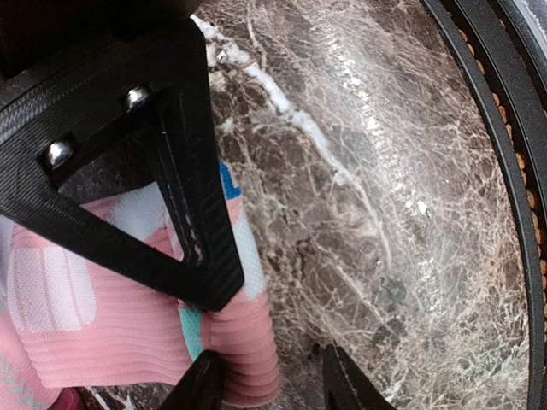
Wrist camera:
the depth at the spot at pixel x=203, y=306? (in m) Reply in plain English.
The z-distance from the camera to the spot at pixel x=203, y=306 is 0.081 m.

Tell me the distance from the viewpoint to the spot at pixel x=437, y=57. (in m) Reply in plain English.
From the lens, the spot at pixel x=437, y=57 is about 0.095 m away.

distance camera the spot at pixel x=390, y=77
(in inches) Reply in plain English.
The spot at pixel x=390, y=77 appears at a camera distance of 3.9 in.

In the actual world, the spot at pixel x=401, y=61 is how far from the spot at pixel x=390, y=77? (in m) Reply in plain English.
In the real scene, the spot at pixel x=401, y=61 and the spot at pixel x=390, y=77 are separated by 0.010 m, point to point.

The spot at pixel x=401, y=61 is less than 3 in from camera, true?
no

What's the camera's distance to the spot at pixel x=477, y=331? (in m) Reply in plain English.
From where the picture was taken, the spot at pixel x=477, y=331 is about 0.095 m away.

